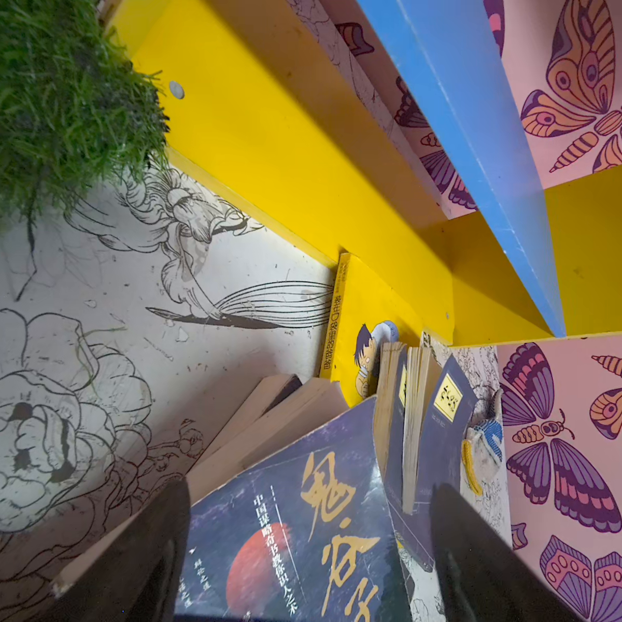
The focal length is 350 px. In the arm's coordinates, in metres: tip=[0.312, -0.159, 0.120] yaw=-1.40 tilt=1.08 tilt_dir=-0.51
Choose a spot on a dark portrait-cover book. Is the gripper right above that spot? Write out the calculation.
Dark portrait-cover book: at (288, 538)
Where the gripper would land: (122, 469)
Error right in the picture ≈ 0.064 m
Error up in the picture ≈ -0.032 m
Picture right, in the arm's axes = (cos(yaw), sin(yaw)) = (cos(-1.40), sin(-1.40)) = (0.170, -0.985)
Picture up, in the arm's axes = (-sin(yaw), cos(yaw)) = (0.985, 0.170)
Move = error right × picture right + error up × picture up = 0.064 × (0.170, -0.985) + (-0.032) × (0.985, 0.170) = (-0.021, -0.068) m
Goal = tip + move = (0.312, -0.159) + (-0.021, -0.068) = (0.291, -0.227) m
Distance to move = √((-0.021)² + (-0.068)²) = 0.071 m
Lined up (within 0.02 m)? 0.071 ≥ 0.02, so no
